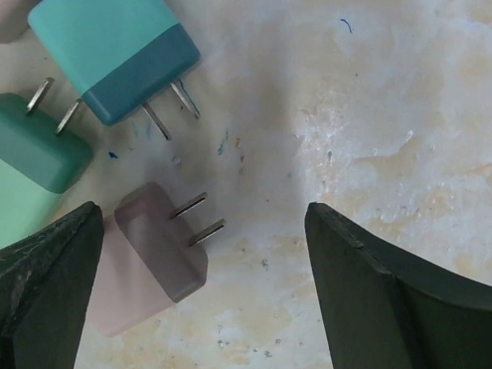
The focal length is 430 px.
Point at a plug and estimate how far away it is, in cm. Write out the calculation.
Position in the image: (104, 23)
Opposite edges: (77, 90), (175, 16)
Apparent size = sqrt((175 - 77)^2 + (90 - 16)^2) = 123 px
True size ≈ 4.0 cm
Depth = focal length * true size / apparent size = 430 * 4.0 / 123 = 14.0 cm
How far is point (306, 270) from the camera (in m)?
0.180
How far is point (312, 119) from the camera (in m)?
0.169
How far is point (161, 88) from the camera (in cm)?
14.5
